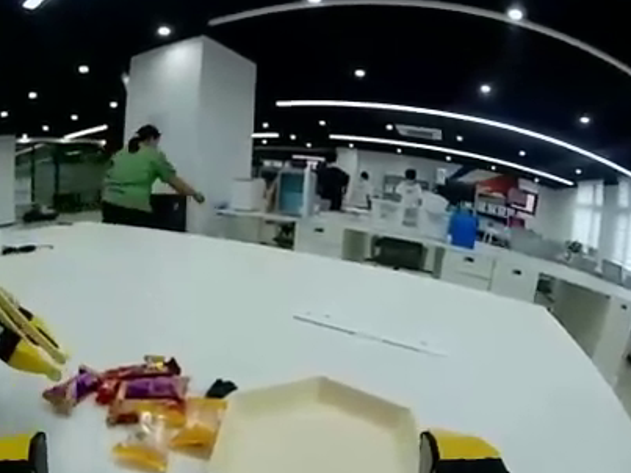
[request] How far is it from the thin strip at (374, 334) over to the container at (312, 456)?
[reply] Somewhere around 34.7 cm.
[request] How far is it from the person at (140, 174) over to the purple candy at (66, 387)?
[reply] Somewhere around 252.6 cm.
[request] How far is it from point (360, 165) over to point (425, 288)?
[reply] Somewhere around 561.4 cm.
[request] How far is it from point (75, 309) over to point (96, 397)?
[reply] Somewhere around 30.7 cm.
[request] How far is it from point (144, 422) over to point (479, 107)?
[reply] Somewhere around 566.4 cm.
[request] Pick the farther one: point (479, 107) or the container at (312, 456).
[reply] I think point (479, 107).
